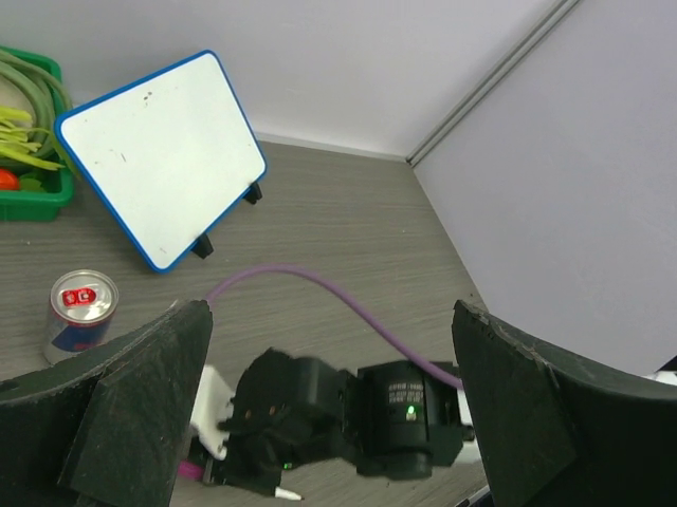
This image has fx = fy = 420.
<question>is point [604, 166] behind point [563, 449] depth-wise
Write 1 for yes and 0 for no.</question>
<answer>1</answer>
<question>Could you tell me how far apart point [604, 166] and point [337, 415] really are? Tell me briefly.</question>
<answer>approx 75.7 centimeters</answer>
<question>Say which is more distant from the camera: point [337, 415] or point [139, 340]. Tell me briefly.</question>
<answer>Point [337, 415] is deeper.</answer>
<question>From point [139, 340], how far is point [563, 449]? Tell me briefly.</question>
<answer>It comes to 9.5 centimeters.</answer>
